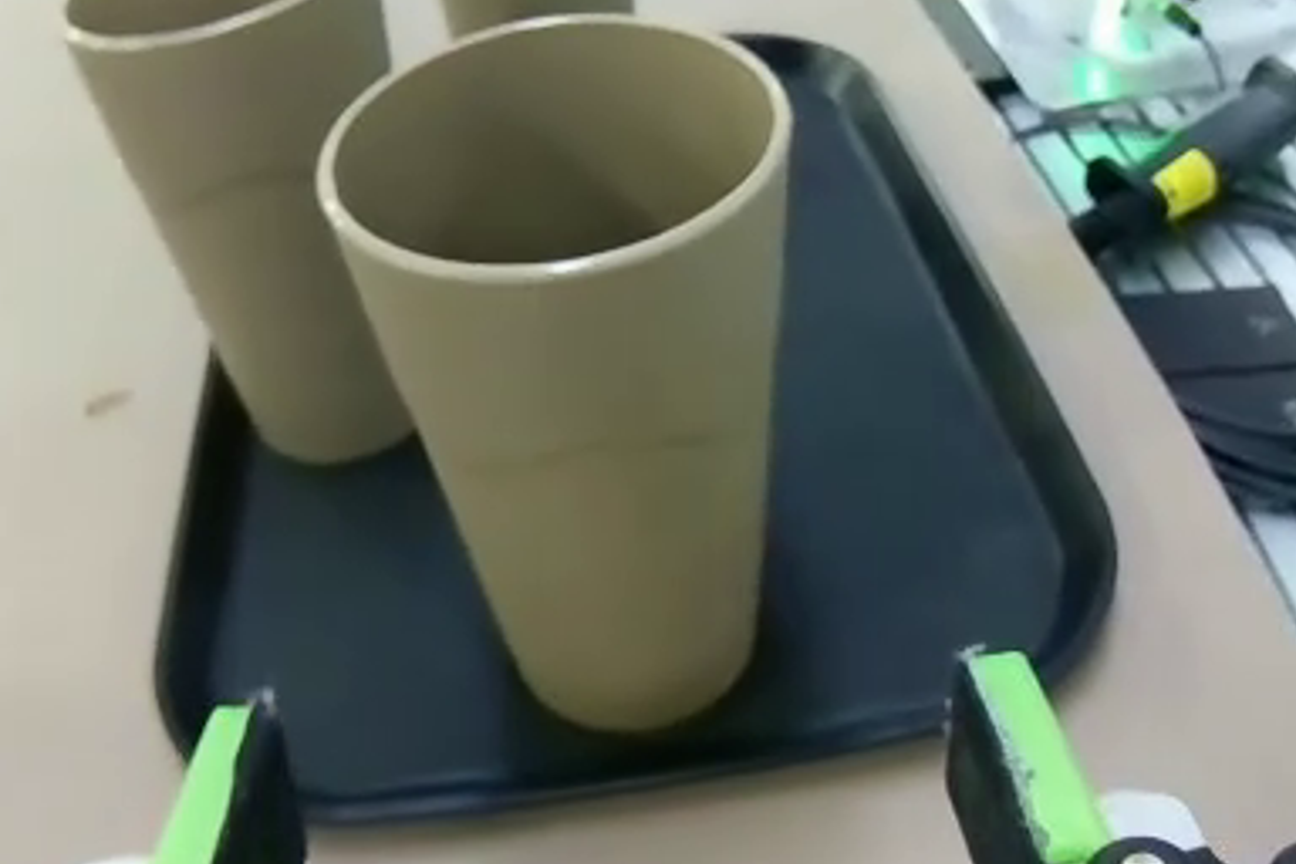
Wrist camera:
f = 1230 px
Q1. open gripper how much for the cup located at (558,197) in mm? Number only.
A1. 72

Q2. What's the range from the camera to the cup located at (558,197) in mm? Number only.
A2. 274

